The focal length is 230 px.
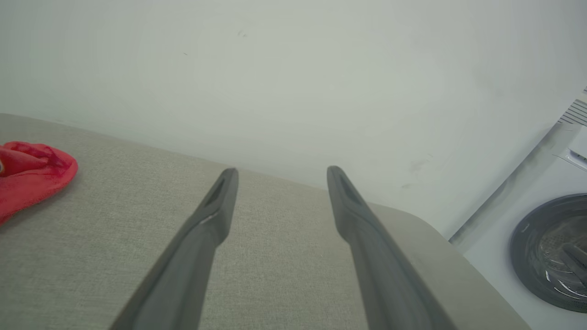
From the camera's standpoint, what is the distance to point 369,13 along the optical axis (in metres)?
0.566

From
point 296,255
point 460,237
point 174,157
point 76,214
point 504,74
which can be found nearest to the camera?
point 76,214

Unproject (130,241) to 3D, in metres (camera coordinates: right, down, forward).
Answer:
(-0.173, 0.091, 0.236)

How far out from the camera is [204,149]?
62.7 cm

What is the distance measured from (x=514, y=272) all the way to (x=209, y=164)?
1681 mm

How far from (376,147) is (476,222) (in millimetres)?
997

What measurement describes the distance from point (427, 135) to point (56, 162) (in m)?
0.941

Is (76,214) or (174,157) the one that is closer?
(76,214)

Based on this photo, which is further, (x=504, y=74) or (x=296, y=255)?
(x=504, y=74)

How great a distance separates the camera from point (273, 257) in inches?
11.82

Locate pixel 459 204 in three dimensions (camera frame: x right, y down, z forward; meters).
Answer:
(0.787, 0.218, 1.027)

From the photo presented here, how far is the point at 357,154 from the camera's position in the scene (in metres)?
0.757

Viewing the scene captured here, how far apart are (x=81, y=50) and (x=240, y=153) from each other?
42.5cm

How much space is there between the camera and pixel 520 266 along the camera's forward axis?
1113 mm

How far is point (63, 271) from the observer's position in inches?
7.33

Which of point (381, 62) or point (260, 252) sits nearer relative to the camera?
point (260, 252)

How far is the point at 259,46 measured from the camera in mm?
545

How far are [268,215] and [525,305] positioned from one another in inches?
62.93

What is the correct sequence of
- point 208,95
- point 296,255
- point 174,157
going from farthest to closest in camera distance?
point 208,95
point 174,157
point 296,255

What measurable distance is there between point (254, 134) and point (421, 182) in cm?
69.9

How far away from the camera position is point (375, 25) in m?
0.583

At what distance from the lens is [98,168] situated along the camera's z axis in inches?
12.15

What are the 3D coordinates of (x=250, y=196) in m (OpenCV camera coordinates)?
(-0.074, 0.069, 0.401)
